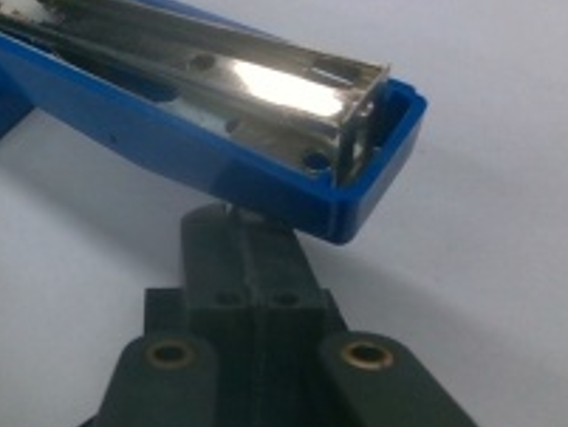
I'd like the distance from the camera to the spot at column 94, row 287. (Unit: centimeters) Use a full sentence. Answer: The z-distance from the camera to the spot at column 94, row 287 is 11.5 cm.
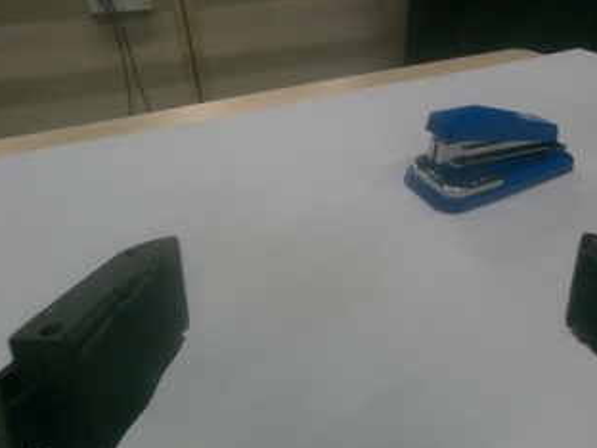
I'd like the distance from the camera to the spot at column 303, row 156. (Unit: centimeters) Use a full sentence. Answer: The z-distance from the camera to the spot at column 303, row 156 is 34.6 cm.
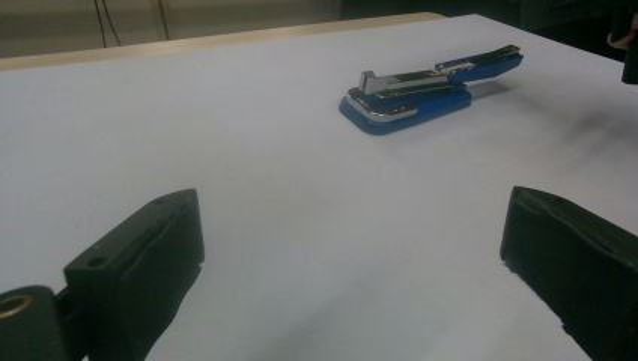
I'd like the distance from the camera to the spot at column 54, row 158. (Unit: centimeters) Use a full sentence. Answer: The z-distance from the camera to the spot at column 54, row 158 is 21.9 cm.
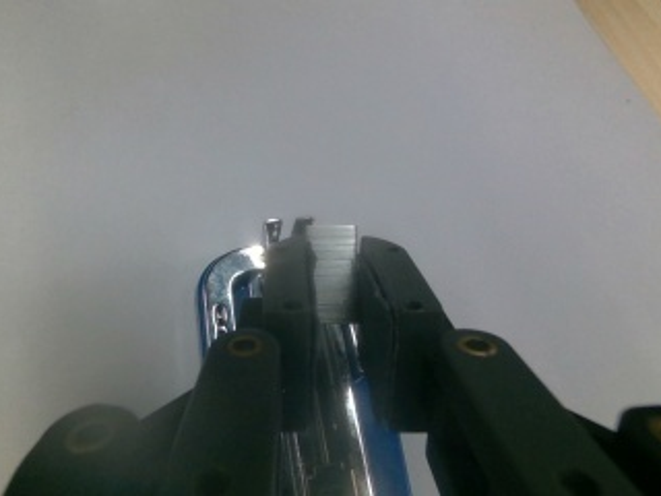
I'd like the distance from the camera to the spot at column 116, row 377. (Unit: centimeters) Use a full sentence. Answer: The z-distance from the camera to the spot at column 116, row 377 is 13.8 cm.
